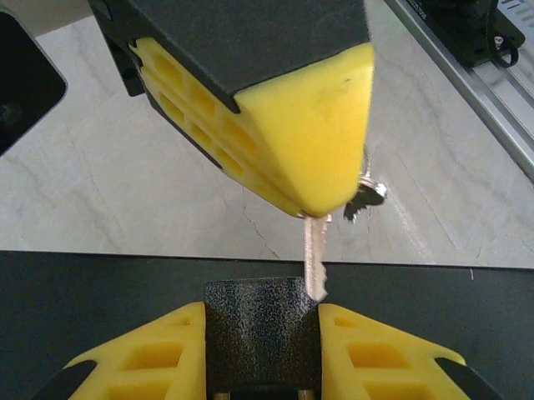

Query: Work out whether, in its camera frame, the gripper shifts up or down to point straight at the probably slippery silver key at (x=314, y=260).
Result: Up.
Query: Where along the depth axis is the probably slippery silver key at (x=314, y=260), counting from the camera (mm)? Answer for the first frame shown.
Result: Around 81 mm.
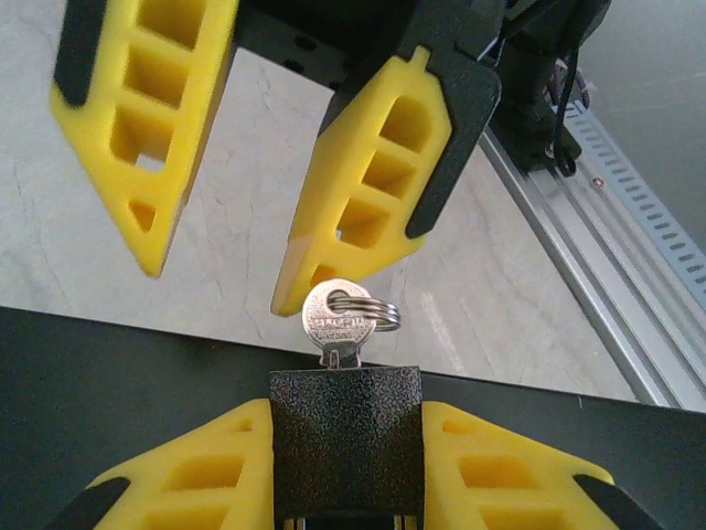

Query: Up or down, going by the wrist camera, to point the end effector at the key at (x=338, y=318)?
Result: Up.
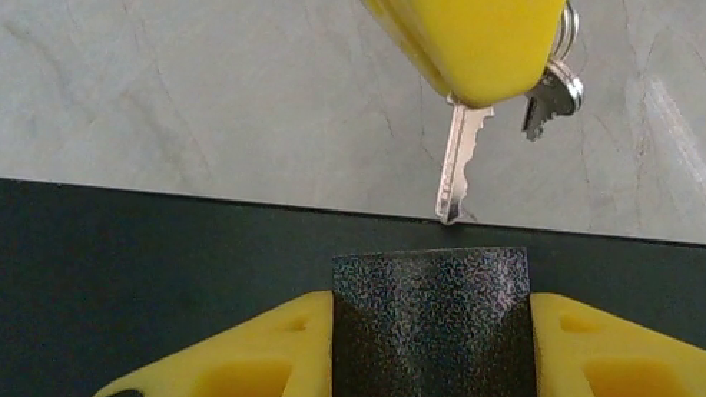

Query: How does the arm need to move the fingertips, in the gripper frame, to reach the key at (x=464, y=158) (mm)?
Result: Right 5 mm, up 23 mm, forward 17 mm.
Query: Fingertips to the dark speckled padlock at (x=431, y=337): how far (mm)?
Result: Around 14 mm.
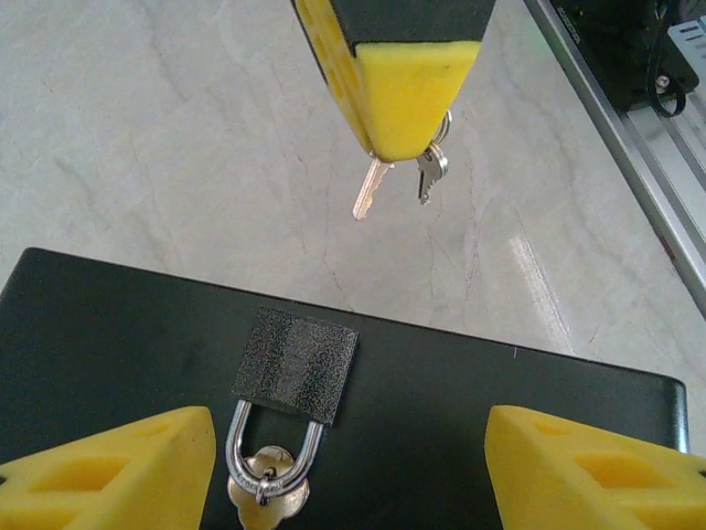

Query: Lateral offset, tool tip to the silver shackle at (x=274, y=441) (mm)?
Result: Left 22 mm.
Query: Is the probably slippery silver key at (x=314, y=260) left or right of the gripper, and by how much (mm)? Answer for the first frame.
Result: Right 12 mm.
